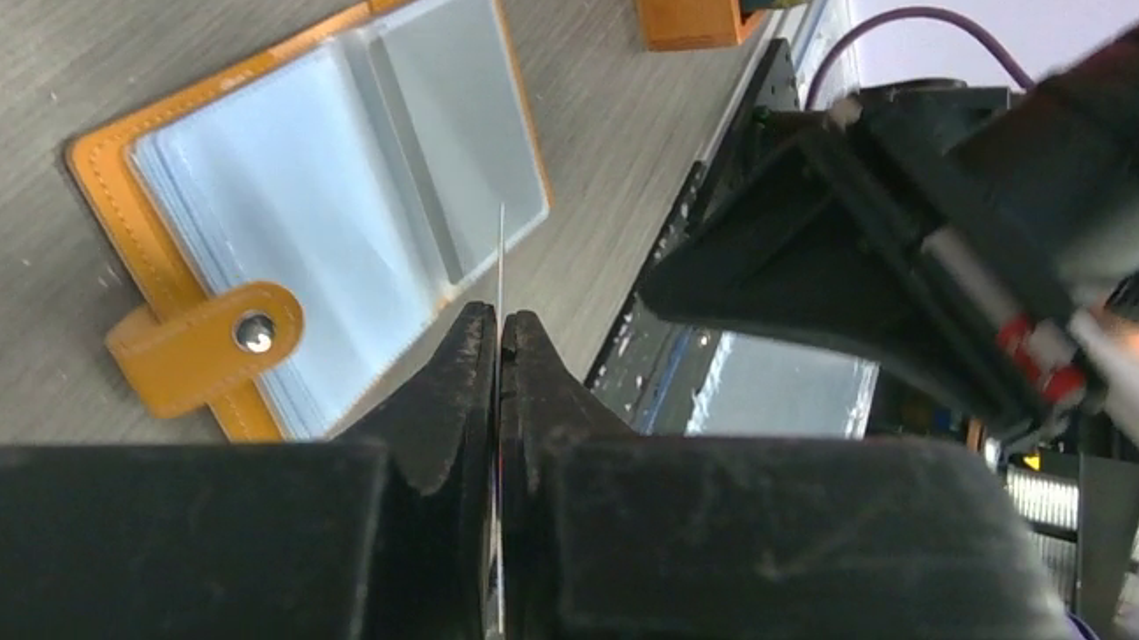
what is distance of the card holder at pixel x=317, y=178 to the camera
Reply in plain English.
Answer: In this image, the depth of the card holder at pixel x=317, y=178 is roughly 21.0 cm.
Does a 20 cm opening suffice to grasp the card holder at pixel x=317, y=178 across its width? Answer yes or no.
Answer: Yes
